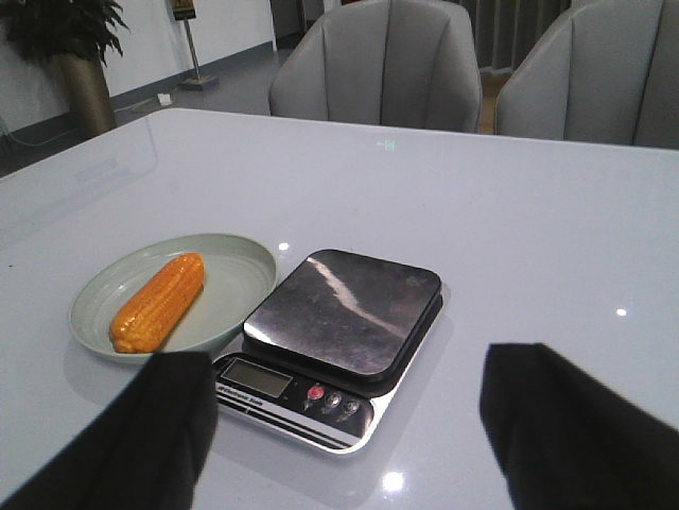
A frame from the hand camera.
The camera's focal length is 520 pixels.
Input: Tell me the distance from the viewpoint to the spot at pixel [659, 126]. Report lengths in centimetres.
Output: 98.4 centimetres
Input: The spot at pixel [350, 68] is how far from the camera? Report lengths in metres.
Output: 1.232 metres
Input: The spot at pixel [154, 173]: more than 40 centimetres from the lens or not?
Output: Yes
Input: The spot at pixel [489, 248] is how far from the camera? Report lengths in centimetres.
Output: 57.1 centimetres
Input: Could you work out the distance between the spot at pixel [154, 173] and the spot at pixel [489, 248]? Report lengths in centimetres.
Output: 55.2 centimetres
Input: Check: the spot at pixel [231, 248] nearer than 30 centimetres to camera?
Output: No
